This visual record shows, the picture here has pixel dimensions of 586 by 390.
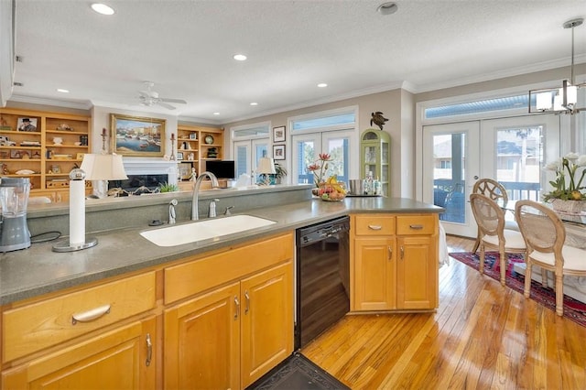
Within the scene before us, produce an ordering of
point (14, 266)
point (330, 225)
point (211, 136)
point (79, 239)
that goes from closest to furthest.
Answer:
1. point (14, 266)
2. point (79, 239)
3. point (330, 225)
4. point (211, 136)

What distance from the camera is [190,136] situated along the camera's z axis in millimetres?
8211

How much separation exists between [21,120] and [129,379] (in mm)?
6954

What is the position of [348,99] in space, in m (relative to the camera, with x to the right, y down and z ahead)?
(1.06, -1.83, 5.46)

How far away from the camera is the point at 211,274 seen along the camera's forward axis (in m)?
1.34

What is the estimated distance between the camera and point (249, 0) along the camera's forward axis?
240 centimetres

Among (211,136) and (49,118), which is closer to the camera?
(49,118)

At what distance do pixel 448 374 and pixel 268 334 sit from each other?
110 centimetres

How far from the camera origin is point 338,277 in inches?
85.1

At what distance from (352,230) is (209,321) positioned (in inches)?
52.5

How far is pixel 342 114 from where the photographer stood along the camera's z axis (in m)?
5.66

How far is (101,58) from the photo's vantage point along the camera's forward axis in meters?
3.58

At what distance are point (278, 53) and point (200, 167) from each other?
5501 mm

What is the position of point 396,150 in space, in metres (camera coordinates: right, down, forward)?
(1.77, -0.76, 4.87)

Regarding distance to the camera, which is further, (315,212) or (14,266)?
(315,212)

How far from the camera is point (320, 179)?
10.8ft

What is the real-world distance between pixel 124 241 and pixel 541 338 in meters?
2.79

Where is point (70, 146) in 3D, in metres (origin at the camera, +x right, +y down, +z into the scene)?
(-4.75, -1.04, 6.09)

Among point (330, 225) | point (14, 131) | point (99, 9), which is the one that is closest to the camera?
point (330, 225)

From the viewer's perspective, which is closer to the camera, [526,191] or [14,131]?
[526,191]

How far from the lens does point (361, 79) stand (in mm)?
4551

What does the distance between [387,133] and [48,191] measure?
671cm

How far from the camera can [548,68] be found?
3883mm
